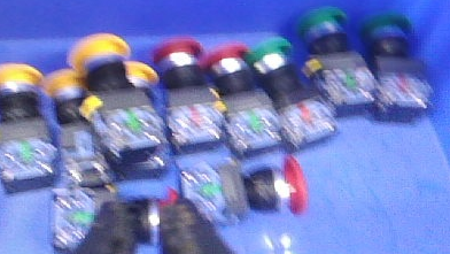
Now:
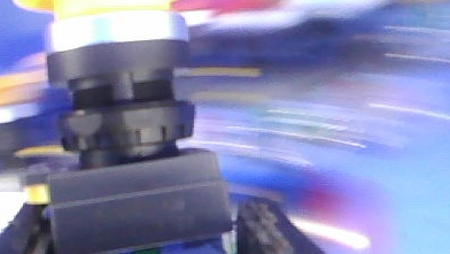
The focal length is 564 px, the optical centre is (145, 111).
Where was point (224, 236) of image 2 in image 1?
moved
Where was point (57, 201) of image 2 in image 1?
moved
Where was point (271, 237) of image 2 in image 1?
on the gripper
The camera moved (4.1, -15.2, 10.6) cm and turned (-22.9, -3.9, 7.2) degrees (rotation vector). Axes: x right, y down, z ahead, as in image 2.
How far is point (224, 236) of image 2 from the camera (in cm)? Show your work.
In image 1: it moved, so can't triangulate
Estimated depth ≈ 10.5 cm
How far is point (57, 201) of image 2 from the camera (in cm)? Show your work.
In image 1: it moved, so can't triangulate
Estimated depth ≈ 9.9 cm
